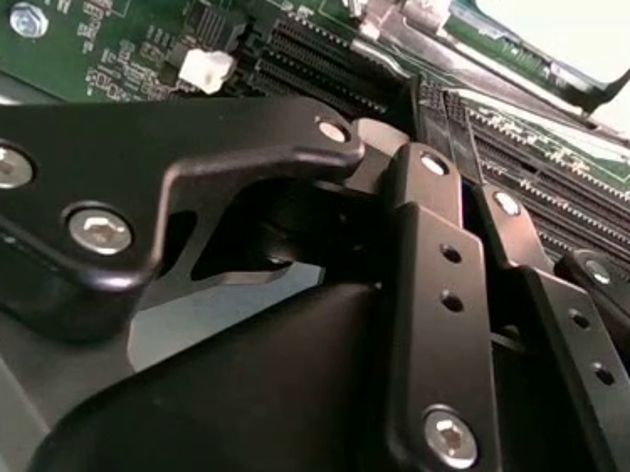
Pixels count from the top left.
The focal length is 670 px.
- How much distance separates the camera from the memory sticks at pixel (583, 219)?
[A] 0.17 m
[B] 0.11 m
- A
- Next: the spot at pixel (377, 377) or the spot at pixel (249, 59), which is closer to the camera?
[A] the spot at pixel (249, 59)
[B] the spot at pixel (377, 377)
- B
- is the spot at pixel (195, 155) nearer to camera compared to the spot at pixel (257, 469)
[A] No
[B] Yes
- A
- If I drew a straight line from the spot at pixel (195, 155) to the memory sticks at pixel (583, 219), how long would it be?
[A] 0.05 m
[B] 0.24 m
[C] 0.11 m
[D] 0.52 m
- C
